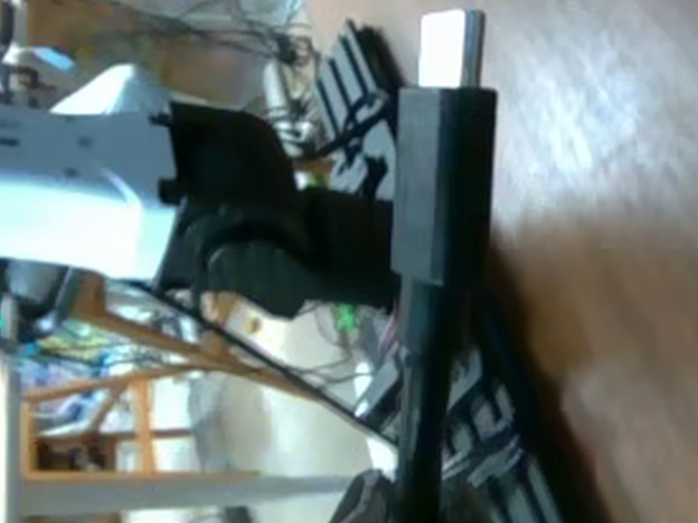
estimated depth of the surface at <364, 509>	8.3 centimetres.
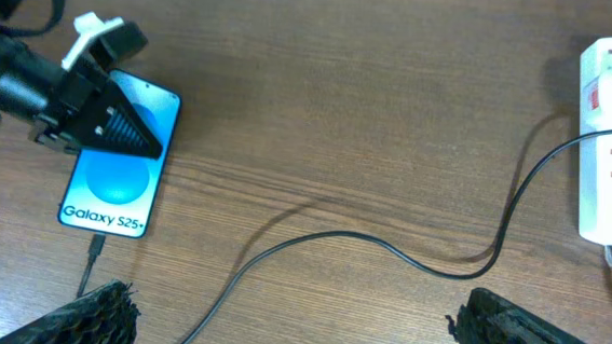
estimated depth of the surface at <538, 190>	34.1 centimetres.
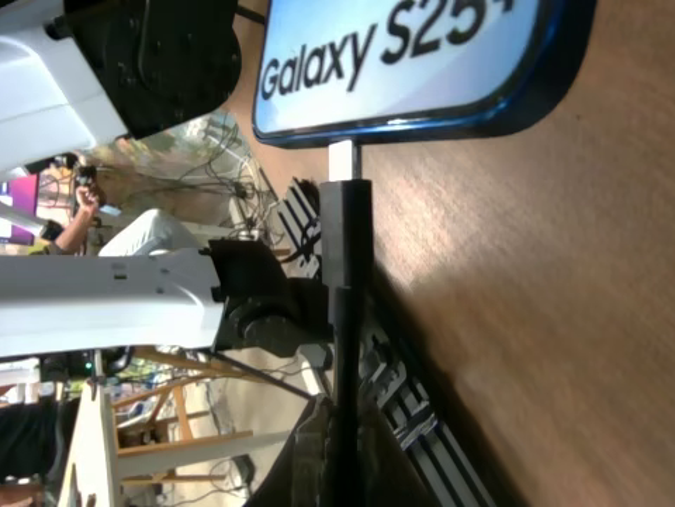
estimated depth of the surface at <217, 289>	33.7 centimetres.
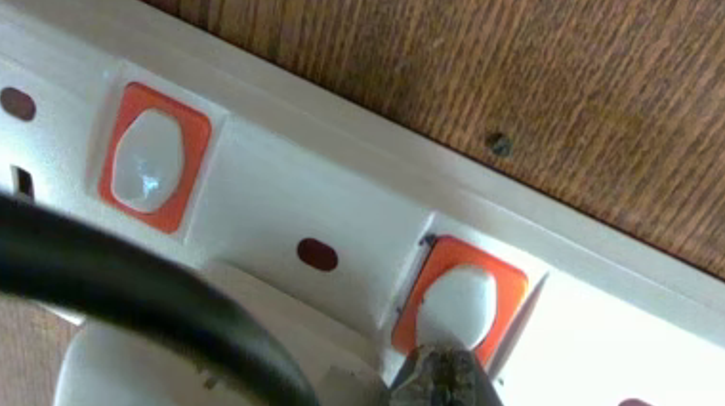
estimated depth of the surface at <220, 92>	9.8 centimetres.
